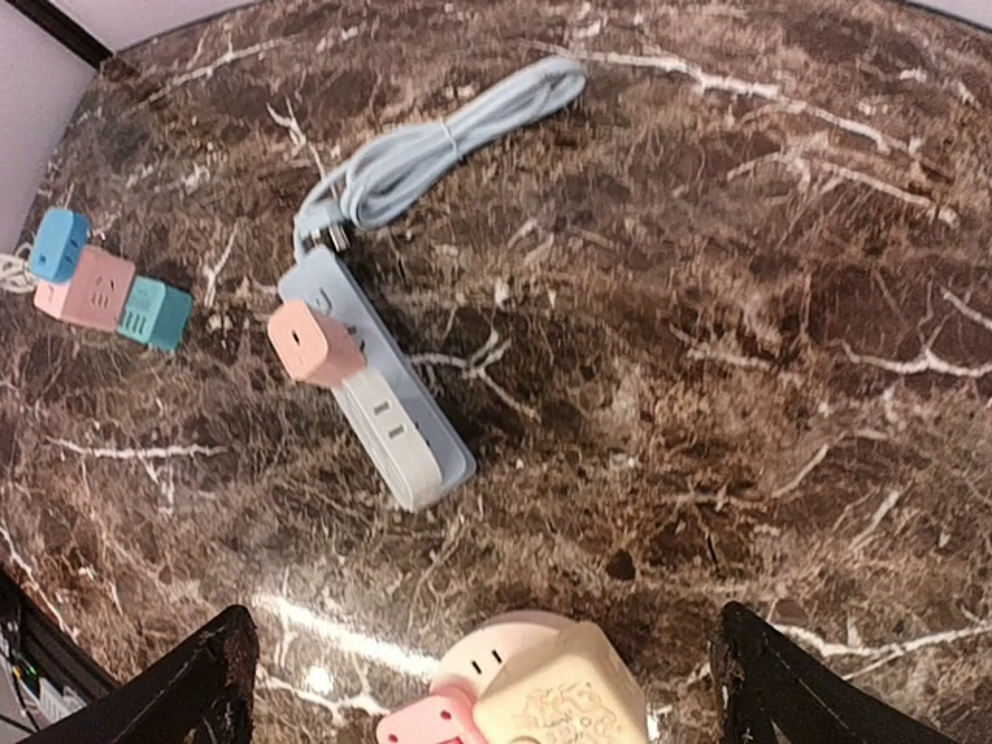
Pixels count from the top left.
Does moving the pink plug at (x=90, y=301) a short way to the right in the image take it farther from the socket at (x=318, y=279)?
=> no
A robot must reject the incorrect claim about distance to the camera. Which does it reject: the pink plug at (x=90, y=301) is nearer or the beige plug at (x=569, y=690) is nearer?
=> the pink plug is nearer
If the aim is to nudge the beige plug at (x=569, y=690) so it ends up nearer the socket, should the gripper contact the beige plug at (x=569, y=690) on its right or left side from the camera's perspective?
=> right
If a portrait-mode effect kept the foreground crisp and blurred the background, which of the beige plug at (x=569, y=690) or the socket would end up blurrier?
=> the socket
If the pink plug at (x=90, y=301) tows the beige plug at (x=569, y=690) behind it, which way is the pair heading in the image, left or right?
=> left
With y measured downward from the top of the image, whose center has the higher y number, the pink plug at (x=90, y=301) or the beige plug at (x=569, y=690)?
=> the beige plug
